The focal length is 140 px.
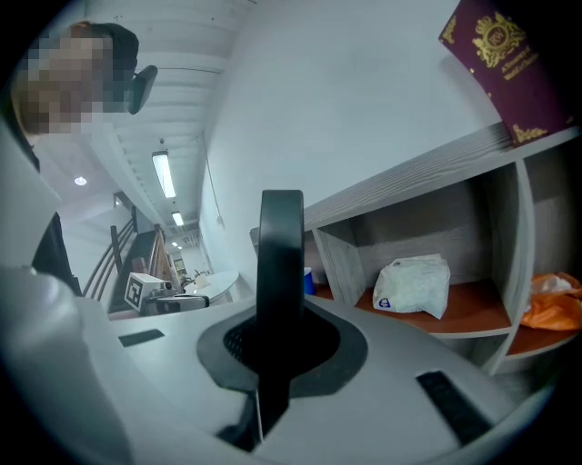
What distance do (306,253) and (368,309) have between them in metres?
0.282

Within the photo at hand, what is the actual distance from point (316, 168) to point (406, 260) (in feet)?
1.063

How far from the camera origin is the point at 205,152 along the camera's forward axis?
1.466m

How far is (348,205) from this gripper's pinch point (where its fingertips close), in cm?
27.7

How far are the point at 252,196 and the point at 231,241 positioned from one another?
2.386 feet

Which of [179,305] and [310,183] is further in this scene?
[310,183]

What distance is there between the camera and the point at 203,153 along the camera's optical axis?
1573 millimetres

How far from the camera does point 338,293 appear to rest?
10.12 inches

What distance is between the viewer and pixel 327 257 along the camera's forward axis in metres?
0.259

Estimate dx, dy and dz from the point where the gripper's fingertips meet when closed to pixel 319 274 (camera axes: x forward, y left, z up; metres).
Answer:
(0.362, -0.115, -0.113)

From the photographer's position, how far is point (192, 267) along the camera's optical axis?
3863 millimetres

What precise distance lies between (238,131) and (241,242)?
0.774 metres

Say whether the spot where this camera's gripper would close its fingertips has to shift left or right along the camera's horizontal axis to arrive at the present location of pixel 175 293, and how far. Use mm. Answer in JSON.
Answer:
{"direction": "left", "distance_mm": 264}

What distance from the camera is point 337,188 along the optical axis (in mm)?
340

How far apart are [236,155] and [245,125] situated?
7.91 inches

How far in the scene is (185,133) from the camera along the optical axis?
53.33 inches

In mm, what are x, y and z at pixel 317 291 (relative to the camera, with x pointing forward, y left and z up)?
(425, -94, -208)

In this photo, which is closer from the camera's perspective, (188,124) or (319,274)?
(319,274)

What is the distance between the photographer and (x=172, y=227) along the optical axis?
3727 millimetres

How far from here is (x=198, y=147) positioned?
169.8 cm

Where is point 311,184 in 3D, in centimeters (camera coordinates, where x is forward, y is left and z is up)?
(40.1, -6.7, 13.2)

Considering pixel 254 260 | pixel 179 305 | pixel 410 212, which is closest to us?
pixel 179 305

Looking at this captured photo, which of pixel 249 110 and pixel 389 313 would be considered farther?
pixel 249 110

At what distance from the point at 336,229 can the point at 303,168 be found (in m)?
0.231

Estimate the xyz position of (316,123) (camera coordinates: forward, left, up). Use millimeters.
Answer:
(328, -78, 299)

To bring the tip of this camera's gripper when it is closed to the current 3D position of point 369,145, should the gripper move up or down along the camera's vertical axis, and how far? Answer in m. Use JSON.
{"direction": "up", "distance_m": 0.237}

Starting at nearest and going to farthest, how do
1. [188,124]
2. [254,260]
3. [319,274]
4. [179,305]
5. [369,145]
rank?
[179,305] → [369,145] → [319,274] → [254,260] → [188,124]
